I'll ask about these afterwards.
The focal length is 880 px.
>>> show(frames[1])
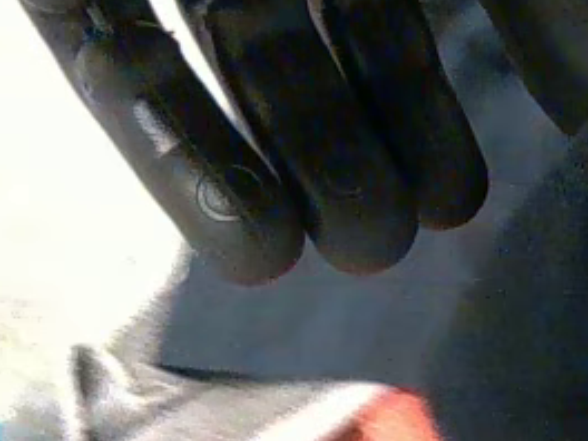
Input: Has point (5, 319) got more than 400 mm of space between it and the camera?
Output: Yes
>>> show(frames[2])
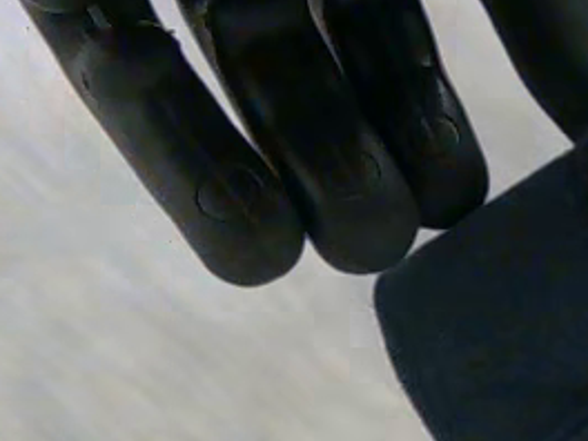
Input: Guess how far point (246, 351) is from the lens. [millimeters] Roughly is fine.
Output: 563
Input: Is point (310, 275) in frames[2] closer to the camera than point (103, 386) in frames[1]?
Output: No
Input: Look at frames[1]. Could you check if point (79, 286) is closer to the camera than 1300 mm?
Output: Yes
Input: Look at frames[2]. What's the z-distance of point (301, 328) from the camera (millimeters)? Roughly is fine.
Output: 567
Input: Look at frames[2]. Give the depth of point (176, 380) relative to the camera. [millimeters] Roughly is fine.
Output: 557
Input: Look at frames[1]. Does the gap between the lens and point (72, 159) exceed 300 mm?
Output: Yes
